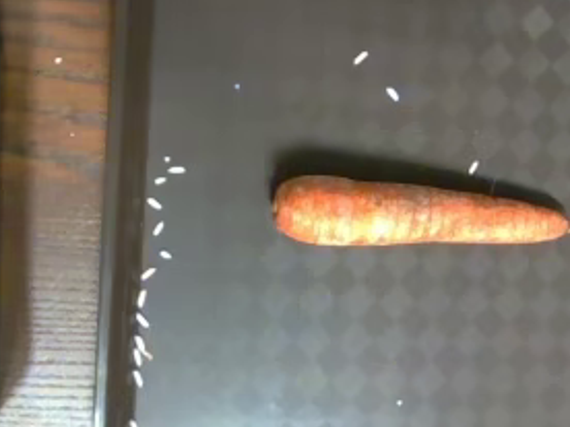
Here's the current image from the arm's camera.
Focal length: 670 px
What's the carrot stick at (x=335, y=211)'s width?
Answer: approx. 2.3 cm
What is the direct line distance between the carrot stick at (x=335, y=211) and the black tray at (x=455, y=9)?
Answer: approx. 10.2 cm
